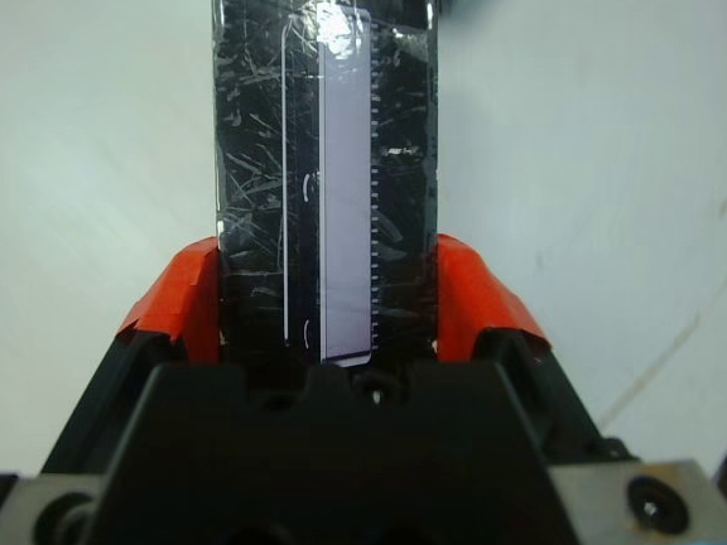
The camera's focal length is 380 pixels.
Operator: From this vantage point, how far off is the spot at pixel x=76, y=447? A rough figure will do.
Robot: 2 inches
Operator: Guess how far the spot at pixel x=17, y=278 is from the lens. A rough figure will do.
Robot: 6 inches
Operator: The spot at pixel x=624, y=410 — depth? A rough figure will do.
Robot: 7 inches
